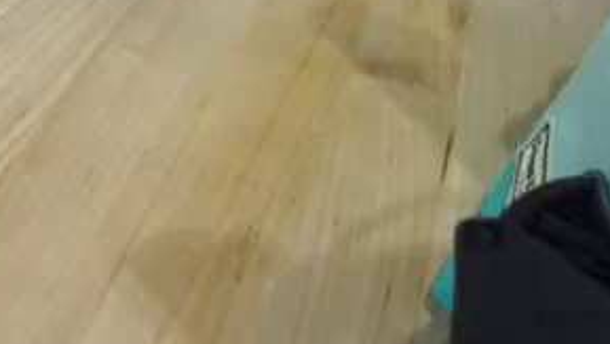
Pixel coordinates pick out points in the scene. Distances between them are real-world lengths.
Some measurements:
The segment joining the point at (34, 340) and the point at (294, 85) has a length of 13cm.
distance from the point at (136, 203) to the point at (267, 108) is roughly 6cm
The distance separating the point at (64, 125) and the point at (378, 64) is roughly 12cm.
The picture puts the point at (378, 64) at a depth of 33cm.
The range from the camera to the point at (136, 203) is 26cm.
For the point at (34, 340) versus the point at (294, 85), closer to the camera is the point at (34, 340).
